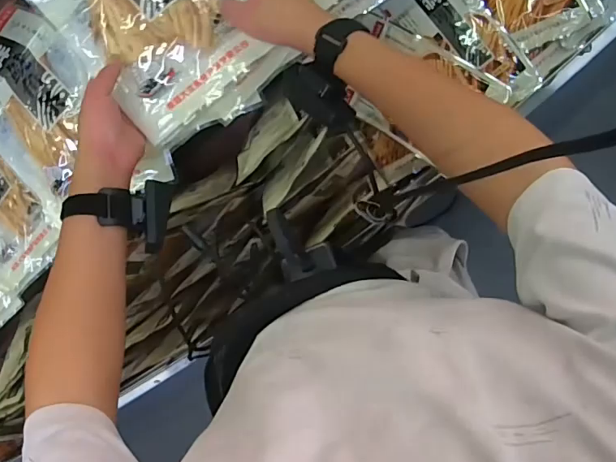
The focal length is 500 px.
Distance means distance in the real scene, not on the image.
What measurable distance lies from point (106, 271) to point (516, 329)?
323 mm

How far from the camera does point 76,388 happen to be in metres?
0.345

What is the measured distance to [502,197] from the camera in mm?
352

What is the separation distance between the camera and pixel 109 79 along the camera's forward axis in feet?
1.505

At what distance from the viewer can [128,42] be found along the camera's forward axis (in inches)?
19.06

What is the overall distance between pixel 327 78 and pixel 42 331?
1.062ft

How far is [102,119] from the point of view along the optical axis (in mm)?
448

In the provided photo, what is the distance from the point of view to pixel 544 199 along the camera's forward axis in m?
0.313

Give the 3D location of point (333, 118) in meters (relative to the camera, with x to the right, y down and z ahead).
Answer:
(0.024, -0.094, 0.418)

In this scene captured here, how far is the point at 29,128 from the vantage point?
0.569 m

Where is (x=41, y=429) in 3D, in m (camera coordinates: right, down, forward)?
(-0.190, 0.149, 0.309)

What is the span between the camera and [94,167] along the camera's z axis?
1.413 ft

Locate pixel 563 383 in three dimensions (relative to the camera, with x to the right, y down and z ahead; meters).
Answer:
(0.127, 0.069, 0.211)

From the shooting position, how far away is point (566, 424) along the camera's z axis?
189 mm
